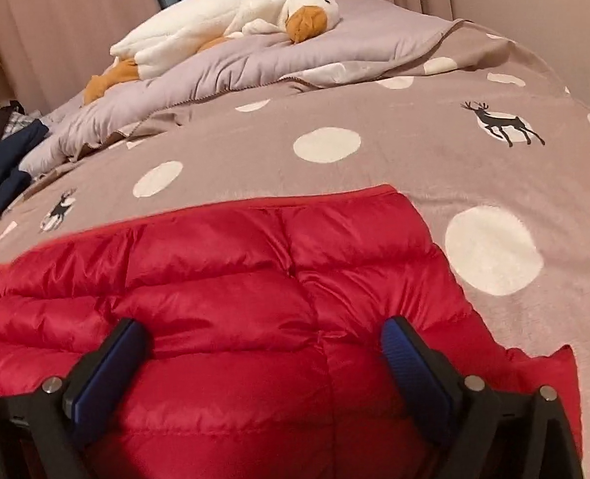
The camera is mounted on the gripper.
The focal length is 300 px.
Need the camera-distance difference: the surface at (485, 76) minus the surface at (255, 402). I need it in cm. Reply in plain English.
24.9 centimeters farther.
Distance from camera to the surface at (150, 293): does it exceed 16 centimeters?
No
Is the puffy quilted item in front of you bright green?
No, the puffy quilted item is red.
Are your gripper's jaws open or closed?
Open
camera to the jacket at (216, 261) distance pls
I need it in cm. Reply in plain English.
12.1 centimeters from the camera.
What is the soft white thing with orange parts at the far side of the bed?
A plush toy
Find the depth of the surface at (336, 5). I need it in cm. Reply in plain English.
That's 54.2 centimeters.
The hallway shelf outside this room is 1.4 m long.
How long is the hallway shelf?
1.4 m
